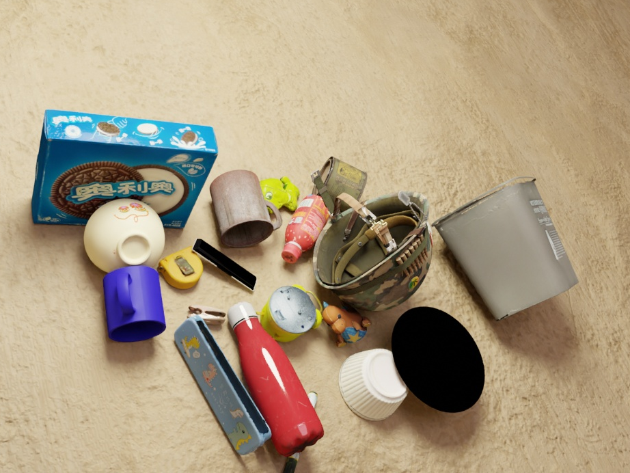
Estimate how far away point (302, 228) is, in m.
1.08
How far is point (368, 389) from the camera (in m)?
0.98
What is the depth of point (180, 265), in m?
0.97
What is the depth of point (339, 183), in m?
1.15
